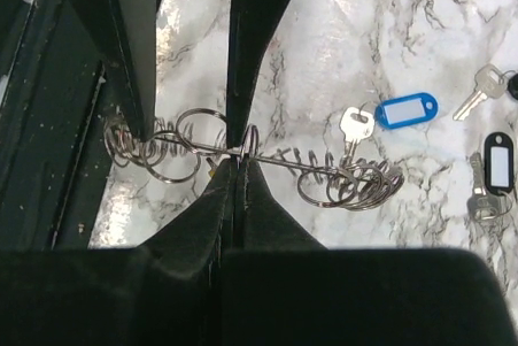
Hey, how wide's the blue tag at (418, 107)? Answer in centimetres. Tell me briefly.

A grasp on the blue tag at (418, 107) requires a jaw opening of about 2.2 centimetres.

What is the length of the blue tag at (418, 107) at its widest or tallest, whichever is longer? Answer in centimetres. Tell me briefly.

Tip to tip, the blue tag at (418, 107) measures about 4.9 centimetres.

